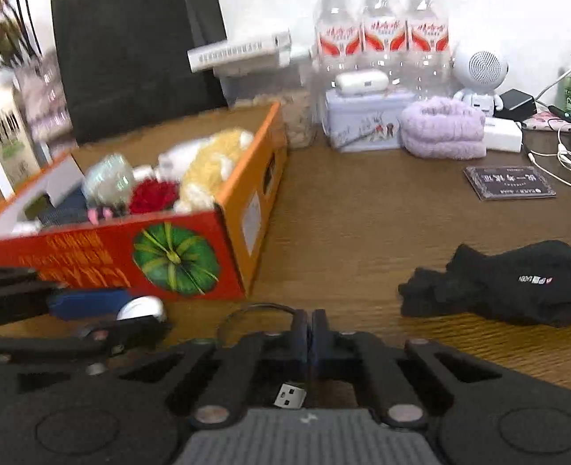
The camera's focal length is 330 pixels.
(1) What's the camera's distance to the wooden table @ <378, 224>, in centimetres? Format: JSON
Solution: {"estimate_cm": 24.4}
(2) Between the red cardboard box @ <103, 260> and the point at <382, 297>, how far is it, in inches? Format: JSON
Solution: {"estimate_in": 7.1}
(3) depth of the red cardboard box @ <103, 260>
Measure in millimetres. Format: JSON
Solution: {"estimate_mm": 196}
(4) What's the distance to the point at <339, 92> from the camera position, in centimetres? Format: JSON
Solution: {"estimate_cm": 34.9}
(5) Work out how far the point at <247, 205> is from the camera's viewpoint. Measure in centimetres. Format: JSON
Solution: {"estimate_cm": 20.8}
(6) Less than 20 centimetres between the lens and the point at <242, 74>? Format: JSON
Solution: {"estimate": false}
